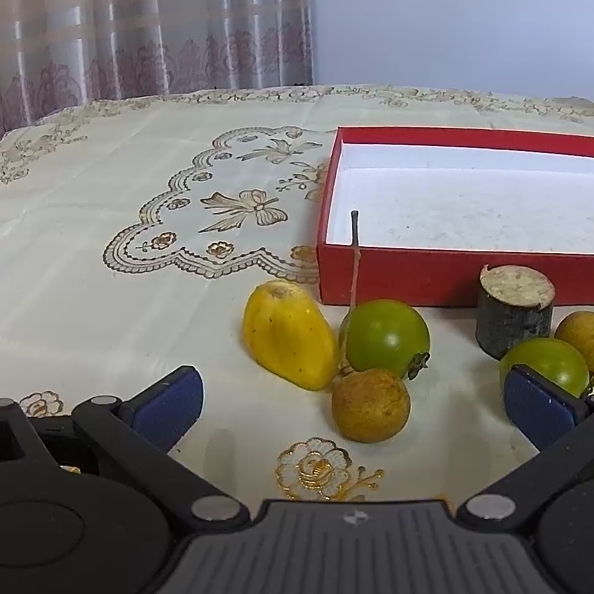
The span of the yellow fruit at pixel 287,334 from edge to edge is 4.2 cm.
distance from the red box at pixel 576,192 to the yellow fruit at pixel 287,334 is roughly 27.7 cm
